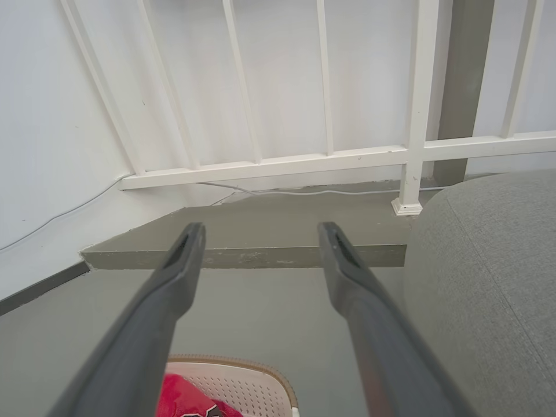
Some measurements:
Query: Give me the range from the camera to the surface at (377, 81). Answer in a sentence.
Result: I'd say 0.856 metres.
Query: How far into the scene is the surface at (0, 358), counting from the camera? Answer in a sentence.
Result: It's 0.622 metres away.
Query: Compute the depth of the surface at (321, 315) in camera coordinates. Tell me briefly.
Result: Depth: 0.629 metres.
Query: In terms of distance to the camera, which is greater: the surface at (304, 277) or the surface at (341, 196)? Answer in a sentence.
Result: That would be the surface at (341, 196).
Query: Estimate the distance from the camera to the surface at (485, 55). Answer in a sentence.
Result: I'd estimate 0.738 metres.
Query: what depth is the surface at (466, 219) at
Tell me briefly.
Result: 0.356 metres.
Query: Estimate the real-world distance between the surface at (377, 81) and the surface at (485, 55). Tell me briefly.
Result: ~0.260 metres
